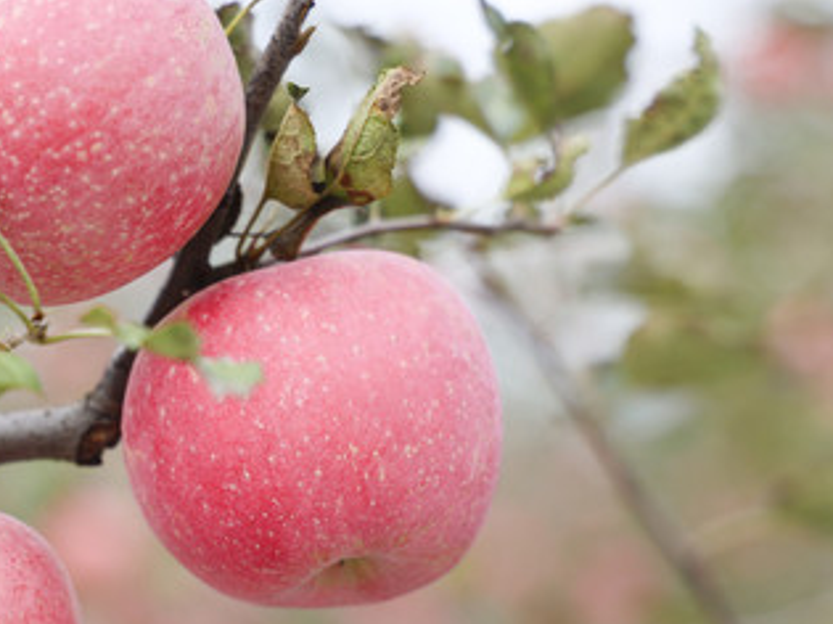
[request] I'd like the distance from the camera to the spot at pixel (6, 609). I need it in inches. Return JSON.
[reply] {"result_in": 14.6}
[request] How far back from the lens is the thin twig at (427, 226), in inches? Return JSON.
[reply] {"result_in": 16.3}
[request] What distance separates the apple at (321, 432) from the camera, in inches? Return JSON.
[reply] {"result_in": 14.2}
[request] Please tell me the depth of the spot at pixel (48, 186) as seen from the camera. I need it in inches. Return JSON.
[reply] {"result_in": 13.7}
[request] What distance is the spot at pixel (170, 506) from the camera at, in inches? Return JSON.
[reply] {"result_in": 14.8}
